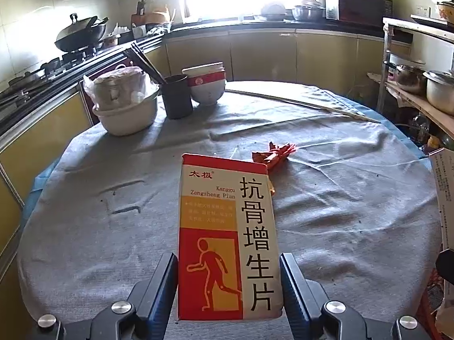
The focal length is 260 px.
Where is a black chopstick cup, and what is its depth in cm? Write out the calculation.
Pixel: (175, 91)
Endpoints: (163, 100), (190, 93)
Apparent size = √((190 - 163)² + (100 - 93)²) = 28 px
Actual size ≈ 7.1 cm
Distance from the camera = focal length · actual size / apparent size = 260 · 7.1 / 28 = 65.9 cm
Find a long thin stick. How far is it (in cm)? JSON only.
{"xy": [261, 95], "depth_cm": 71.3}
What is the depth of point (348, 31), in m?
1.28
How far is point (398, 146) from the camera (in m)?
0.43
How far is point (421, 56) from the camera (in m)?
1.09
